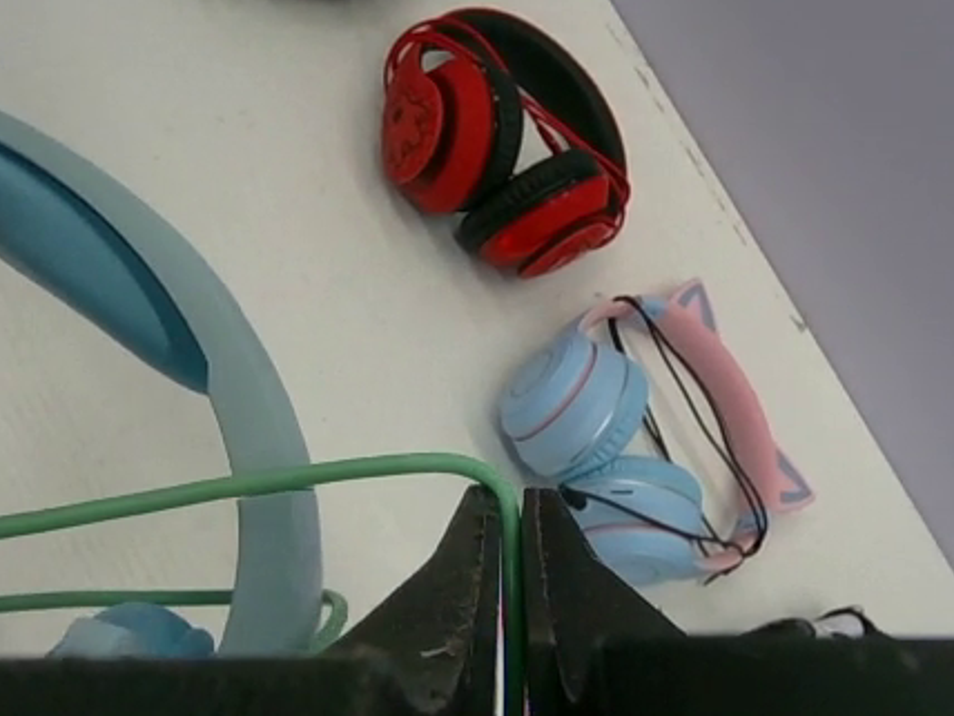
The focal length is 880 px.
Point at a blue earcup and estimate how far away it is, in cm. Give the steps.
Position in the image: (576, 400)
Opposite edges: (520, 460), (622, 358)
Apparent size = sqrt((622 - 520)^2 + (460 - 358)^2) = 144 px
Real size ≈ 7.8 cm
Distance from the camera = focal length * real size / apparent size = 880 * 7.8 / 144 = 47.7 cm
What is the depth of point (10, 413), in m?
0.375
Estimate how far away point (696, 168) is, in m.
0.690
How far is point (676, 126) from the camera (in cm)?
69.5
